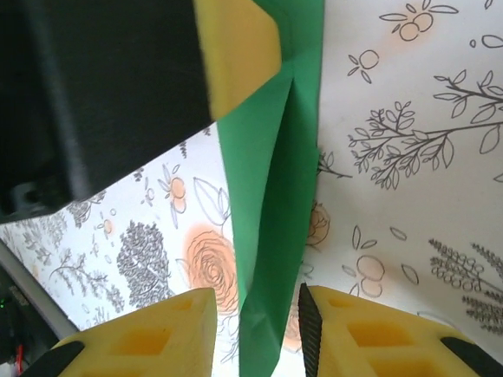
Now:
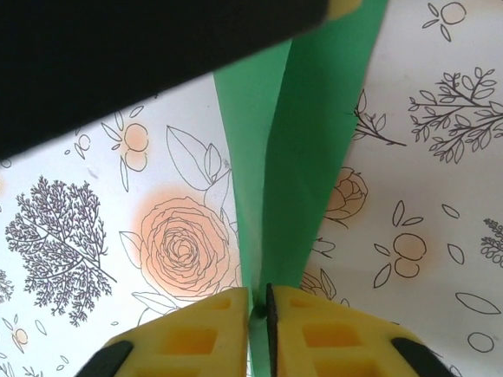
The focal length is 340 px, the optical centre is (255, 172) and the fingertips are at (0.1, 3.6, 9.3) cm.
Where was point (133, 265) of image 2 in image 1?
[186, 285]
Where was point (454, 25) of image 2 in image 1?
[371, 69]
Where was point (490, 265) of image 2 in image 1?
[442, 285]
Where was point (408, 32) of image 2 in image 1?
[338, 81]
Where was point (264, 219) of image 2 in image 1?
[256, 246]
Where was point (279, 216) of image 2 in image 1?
[267, 243]
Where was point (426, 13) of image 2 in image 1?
[348, 63]
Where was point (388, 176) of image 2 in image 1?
[343, 205]
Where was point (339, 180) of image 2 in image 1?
[308, 211]
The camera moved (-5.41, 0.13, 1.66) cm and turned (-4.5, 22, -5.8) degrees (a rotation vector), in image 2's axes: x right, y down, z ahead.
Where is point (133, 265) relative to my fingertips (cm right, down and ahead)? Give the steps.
Same point in image 1: (186, 285)
Lens distortion: small
Without the rotation = (186, 285) rotated by (4.5, -22, 5.8) degrees = (22, 257)
Parallax in x = 22 - 133 = -111 px
Pixels from centre = 22 - 255 = -233 px
Depth = (focal length · move right - pixels from centre · move ahead) / parallax = (340 · (-5.41) - (-233) · 1.66) / (-111) = (-1839.4 - (-386.78)) / (-111) = -1452.62 / (-111) = 13.1 cm
Right of the camera = (x - centre x) · depth / focal length = (133 - 255) · 13.1 / 340 = -4.7 cm
Down from the camera = (y - centre y) · depth / focal length = (265 - 172) · 13.1 / 340 = 3.6 cm
Offset = (right, down, depth) - fingertips = (-4.7, 3.6, 13.1) - (0.1, 3.6, 9.3) = (-4.8, 0.0, 3.8) cm
Between the fingers? no
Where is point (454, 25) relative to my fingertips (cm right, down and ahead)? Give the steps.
Same point in image 1: (371, 69)
Lens distortion: small
Without the rotation = (371, 69) rotated by (4.5, -22, 5.8) degrees = (248, 51)
Parallax in x = 248 - 454 = -206 px
Pixels from centre = 248 - 255 = -7 px
Depth = (focal length · move right - pixels from centre · move ahead) / parallax = (340 · (-5.41) - (-7) · 1.66) / (-206) = (-1839.4 - (-11.62)) / (-206) = -1827.78 / (-206) = 8.9 cm
Right of the camera = (x - centre x) · depth / focal length = (454 - 255) · 8.9 / 340 = 5.2 cm
Down from the camera = (y - centre y) · depth / focal length = (25 - 172) · 8.9 / 340 = -3.8 cm
Offset = (right, down, depth) - fingertips = (5.2, -3.8, 8.9) - (0.1, 3.6, 9.3) = (5.1, -7.4, -0.4) cm
Between the fingers? no
